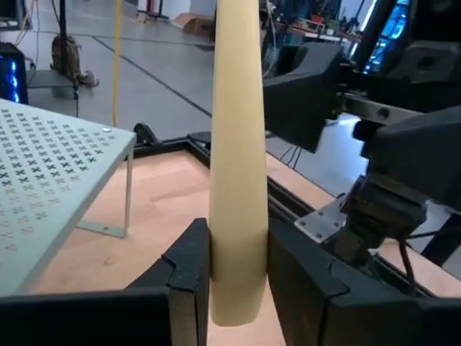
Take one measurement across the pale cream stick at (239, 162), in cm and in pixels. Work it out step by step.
True span ≈ 1.6 cm
Endpoints: (211, 162), (265, 162)
Span in pixels = 265 − 211 = 54 px
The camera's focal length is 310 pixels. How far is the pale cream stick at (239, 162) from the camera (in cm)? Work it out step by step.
Distance = focal length × true span ÷ span in pixels = 310 × 1.6 ÷ 54 = 9.2 cm
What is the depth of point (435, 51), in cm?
14.2
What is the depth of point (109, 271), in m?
0.362
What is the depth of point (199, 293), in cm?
6.8
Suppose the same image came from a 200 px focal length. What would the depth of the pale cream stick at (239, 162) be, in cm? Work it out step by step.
Distance = focal length × true span ÷ span in pixels = 200 × 1.6 ÷ 54 = 5.9 cm
